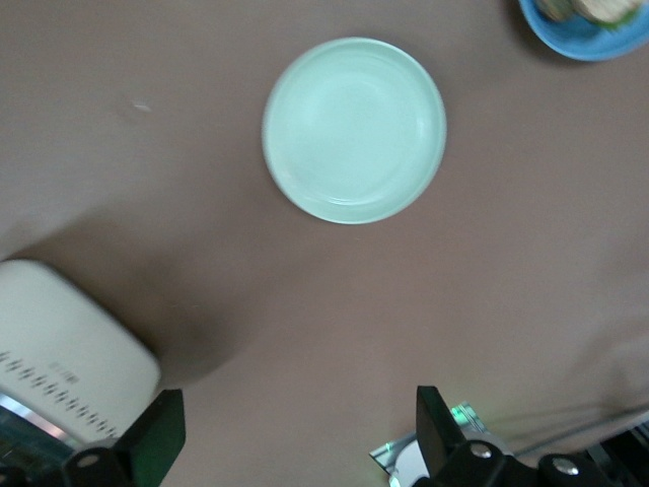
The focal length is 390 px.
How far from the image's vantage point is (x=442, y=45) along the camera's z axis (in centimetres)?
42.4

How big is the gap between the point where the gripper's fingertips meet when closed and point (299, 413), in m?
0.514

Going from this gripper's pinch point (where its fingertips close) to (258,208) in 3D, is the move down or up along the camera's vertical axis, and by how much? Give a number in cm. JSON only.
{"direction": "up", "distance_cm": 11.0}

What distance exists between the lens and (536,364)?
0.635m

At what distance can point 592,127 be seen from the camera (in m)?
0.477

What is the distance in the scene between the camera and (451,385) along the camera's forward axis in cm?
63.7

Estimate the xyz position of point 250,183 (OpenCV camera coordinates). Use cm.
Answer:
(-9.1, -7.7, 46.9)

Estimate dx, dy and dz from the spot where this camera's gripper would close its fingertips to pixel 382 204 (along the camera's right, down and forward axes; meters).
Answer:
(0.078, -0.115, 0.317)

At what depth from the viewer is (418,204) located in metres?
0.500

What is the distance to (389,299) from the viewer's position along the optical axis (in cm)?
55.7

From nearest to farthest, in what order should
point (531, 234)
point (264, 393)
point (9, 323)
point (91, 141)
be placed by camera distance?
point (9, 323), point (91, 141), point (531, 234), point (264, 393)

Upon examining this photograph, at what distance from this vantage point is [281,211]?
1.599 feet

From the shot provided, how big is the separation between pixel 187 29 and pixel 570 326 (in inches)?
25.96

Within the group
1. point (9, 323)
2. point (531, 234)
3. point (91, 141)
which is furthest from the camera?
point (531, 234)

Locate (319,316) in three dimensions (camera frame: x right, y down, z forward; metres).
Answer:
(-0.011, 0.097, 0.557)

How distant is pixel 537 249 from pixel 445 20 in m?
0.322

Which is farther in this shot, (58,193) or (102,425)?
(58,193)

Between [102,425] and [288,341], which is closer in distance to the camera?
[102,425]

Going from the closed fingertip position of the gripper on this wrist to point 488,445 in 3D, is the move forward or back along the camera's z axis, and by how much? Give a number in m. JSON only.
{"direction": "back", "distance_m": 0.060}

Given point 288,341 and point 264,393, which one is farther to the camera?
point 264,393

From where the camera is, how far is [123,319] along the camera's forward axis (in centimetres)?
53.0

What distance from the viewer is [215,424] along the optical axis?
62.7 centimetres

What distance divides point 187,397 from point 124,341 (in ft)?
0.491

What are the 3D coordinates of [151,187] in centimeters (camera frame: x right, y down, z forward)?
(-20.7, -7.1, 46.0)

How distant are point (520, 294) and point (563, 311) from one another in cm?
8.3

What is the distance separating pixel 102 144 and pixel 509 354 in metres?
0.638

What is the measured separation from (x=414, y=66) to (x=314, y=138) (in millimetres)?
131
